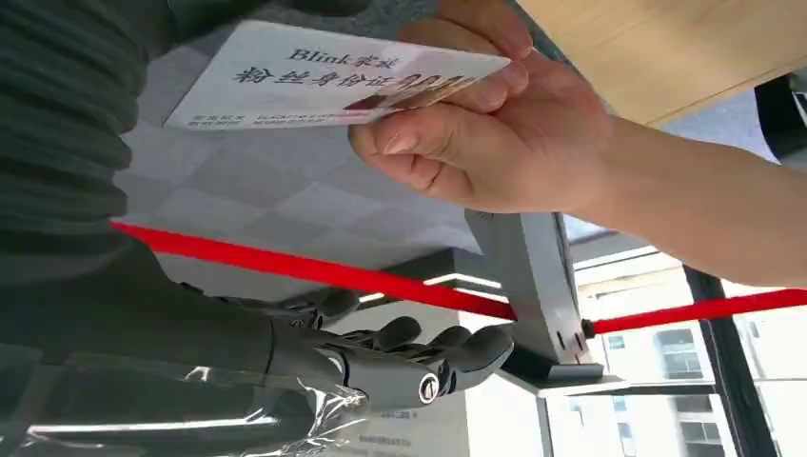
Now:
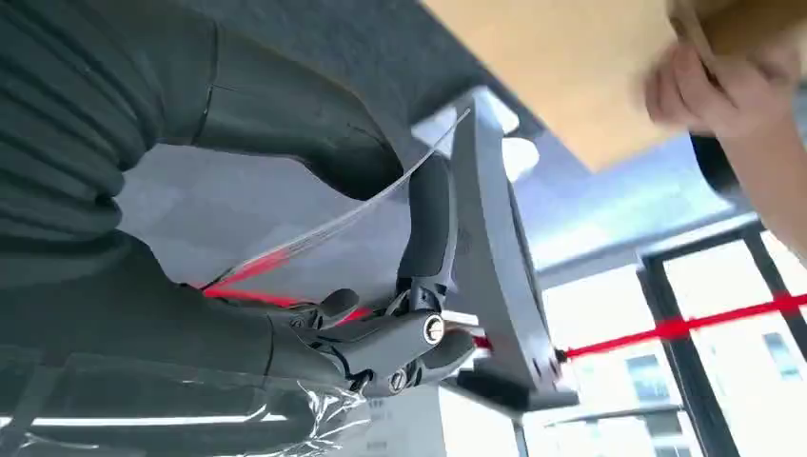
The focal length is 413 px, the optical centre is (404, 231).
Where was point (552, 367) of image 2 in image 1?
[577, 341]
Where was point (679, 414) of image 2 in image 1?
[712, 395]
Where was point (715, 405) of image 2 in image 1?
[750, 386]
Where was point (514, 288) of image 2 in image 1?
[542, 257]
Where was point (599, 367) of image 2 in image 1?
[628, 338]
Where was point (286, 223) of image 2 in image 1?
[316, 182]
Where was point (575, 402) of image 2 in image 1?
[600, 376]
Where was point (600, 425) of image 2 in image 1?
[626, 399]
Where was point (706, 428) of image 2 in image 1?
[739, 410]
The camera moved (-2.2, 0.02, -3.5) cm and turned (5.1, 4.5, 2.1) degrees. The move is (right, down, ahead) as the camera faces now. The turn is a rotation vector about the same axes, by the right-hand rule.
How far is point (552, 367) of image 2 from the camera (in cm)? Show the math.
In image 1: (577, 341)
Lens distortion: small
Without the rotation = (577, 341) rotated by (-5.1, -4.5, -2.1) degrees = (549, 372)
Parallax in y = 372 − 367 = 5 px, too small to triangulate
Depth by eye ≈ 117.4 cm
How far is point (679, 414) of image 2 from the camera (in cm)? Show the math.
In image 1: (712, 395)
Lens distortion: small
Without the rotation = (712, 395) rotated by (-5.1, -4.5, -2.1) degrees = (681, 418)
Parallax in y = 418 − 414 = 4 px, too small to triangulate
Depth by eye ≈ 286.4 cm
